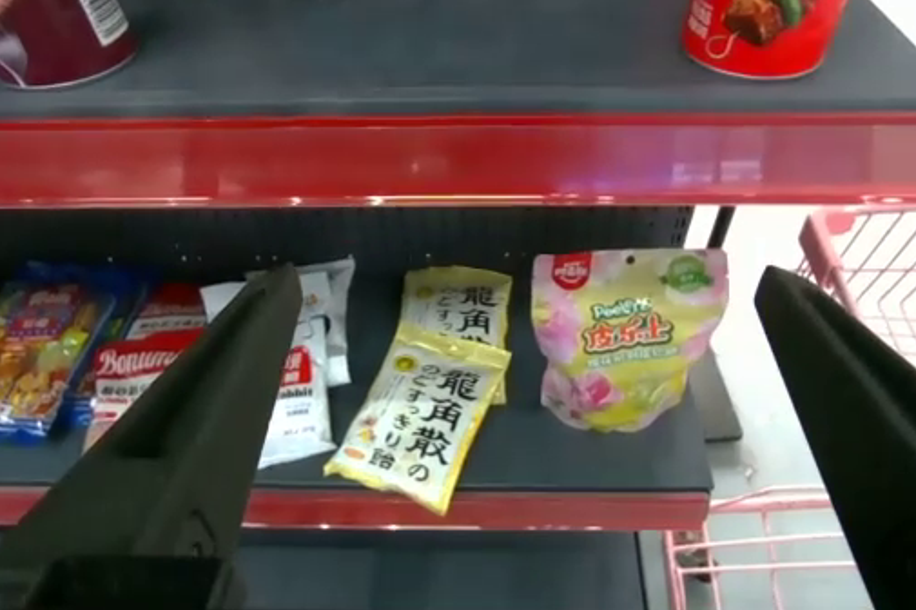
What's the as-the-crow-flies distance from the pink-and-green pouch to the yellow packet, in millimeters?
Approximately 226 mm

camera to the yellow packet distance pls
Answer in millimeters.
Approximately 616 mm

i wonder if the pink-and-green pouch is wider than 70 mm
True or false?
True

